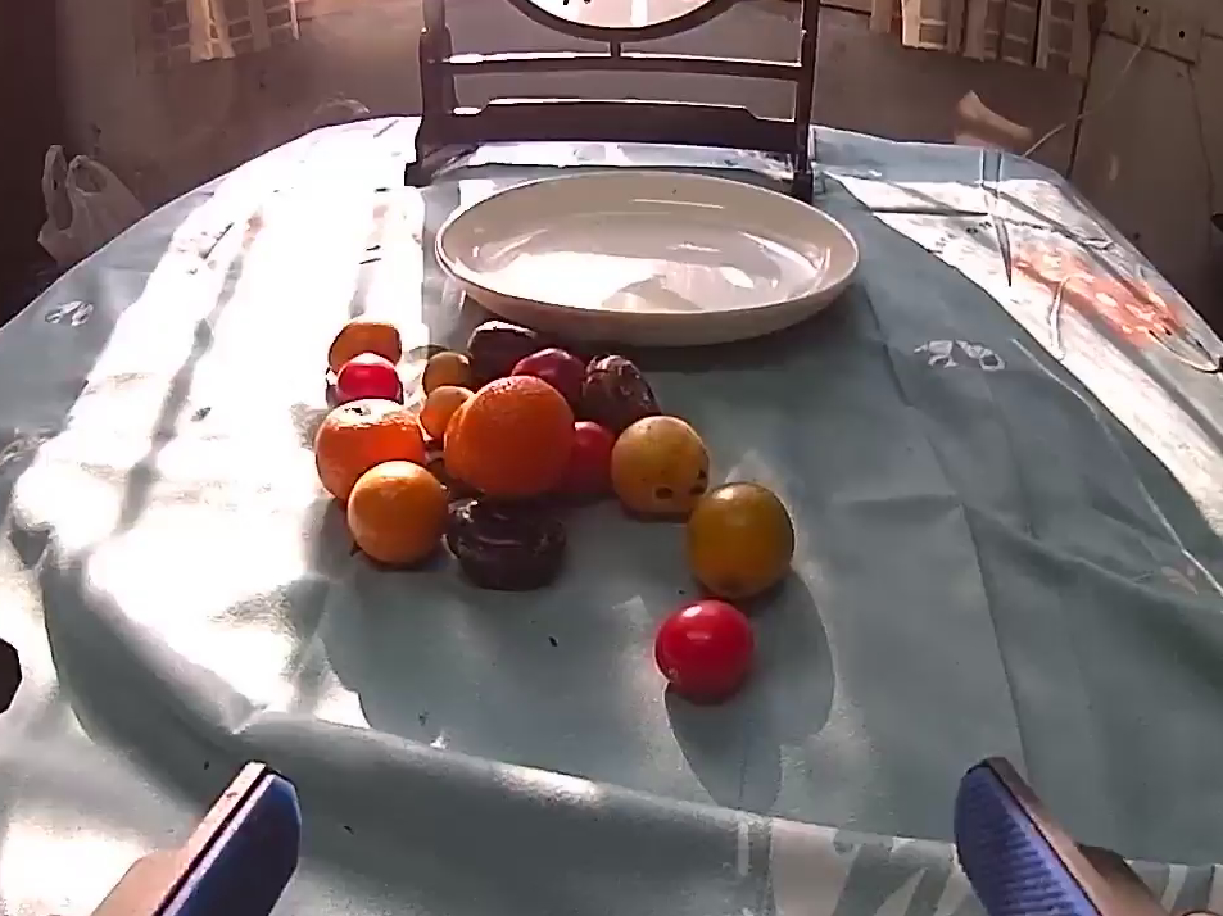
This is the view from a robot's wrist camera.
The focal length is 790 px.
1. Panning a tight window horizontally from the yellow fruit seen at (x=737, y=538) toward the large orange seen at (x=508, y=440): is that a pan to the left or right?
Left
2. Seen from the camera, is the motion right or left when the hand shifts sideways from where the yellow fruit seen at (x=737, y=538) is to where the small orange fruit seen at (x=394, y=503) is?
Left
